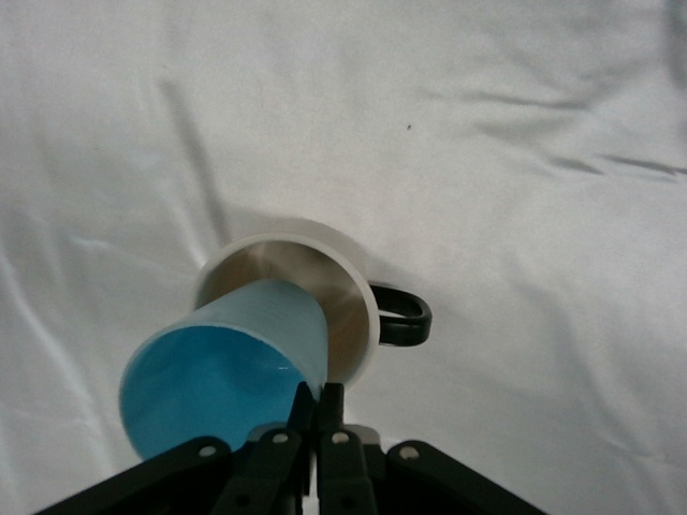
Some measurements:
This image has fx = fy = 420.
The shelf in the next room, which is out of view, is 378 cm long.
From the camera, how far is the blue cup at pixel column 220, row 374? Roughly 210 millimetres from the viewpoint.
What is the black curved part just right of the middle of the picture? It is the handle of a mug.
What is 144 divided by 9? 144 divided by 9 is 16.
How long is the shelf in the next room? The shelf in the next room is 378 cm long.
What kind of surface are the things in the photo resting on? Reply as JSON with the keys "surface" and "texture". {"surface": "pale grey or white cloth", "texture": "wrinkled"}
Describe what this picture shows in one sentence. A black gripper is at a blue cup that overlaps a white mug with a black handle, above a wrinkled pale cloth.
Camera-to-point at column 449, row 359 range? It's roughly 293 millimetres from the lens.
